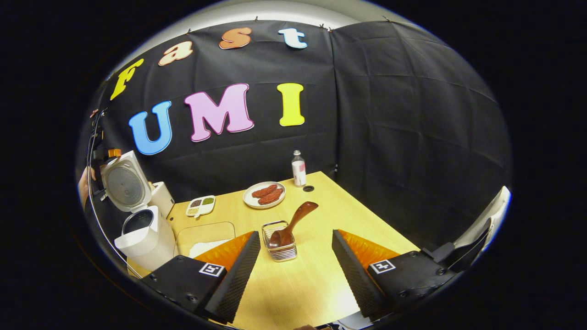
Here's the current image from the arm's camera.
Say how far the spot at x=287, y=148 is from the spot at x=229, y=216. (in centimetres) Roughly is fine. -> 55
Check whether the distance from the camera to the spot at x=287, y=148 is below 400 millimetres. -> no
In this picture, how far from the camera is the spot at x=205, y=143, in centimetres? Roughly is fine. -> 67
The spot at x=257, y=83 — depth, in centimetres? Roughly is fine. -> 68
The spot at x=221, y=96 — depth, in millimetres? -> 618
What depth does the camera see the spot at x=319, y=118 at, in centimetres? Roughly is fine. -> 91
